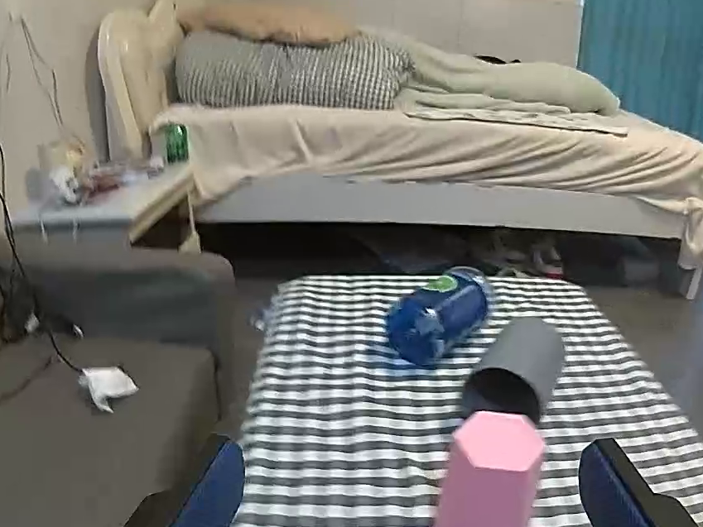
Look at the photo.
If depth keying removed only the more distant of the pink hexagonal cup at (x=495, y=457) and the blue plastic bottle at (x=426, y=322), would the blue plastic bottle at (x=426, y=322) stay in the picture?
no
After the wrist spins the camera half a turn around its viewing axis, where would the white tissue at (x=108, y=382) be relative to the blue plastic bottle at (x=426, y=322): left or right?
right
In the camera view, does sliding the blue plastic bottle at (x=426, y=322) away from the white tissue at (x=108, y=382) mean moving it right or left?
right
